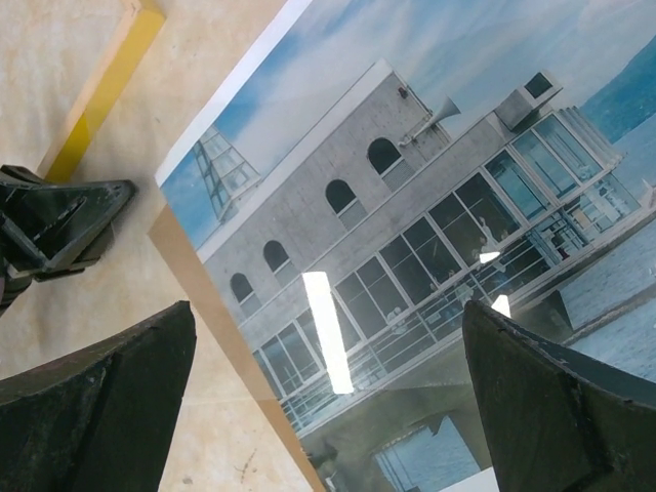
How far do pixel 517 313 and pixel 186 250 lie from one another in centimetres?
23.2

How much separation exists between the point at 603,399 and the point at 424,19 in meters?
0.216

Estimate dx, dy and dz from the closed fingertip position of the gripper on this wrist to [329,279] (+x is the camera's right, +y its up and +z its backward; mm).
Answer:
(1, 1, -118)

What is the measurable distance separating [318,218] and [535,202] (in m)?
0.122

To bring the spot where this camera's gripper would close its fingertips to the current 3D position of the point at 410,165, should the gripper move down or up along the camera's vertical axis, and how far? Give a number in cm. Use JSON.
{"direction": "up", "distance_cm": 6.5}

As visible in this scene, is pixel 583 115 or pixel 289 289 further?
pixel 289 289

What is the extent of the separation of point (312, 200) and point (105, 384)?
19.3cm

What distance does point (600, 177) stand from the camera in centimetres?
19.2

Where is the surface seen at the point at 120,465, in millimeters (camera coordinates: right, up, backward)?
(-45, -48, -97)

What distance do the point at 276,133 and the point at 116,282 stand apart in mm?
206

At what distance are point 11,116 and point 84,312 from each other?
0.231m

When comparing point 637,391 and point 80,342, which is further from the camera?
point 80,342

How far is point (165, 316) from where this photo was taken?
0.126m

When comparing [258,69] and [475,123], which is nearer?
[475,123]

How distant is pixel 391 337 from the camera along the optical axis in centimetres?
24.7

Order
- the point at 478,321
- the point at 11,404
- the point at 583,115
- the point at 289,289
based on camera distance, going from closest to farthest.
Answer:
the point at 11,404
the point at 478,321
the point at 583,115
the point at 289,289

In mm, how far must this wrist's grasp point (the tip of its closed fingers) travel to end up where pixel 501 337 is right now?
57

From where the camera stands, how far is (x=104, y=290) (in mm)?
393

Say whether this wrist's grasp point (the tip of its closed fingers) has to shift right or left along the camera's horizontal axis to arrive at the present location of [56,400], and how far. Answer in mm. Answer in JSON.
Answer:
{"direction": "left", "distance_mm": 46}

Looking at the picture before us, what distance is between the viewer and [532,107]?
20.6 centimetres

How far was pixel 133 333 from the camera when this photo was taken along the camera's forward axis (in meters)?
0.111

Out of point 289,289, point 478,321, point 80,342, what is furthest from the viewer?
point 80,342

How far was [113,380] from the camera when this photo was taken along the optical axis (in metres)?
0.094

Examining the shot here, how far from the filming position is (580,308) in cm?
19.7

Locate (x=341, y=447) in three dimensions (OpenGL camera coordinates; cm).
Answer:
(0.8, -12.2, -26.6)

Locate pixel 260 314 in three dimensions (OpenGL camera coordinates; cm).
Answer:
(-4.4, -4.5, -29.5)

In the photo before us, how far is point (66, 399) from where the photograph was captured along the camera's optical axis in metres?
0.078
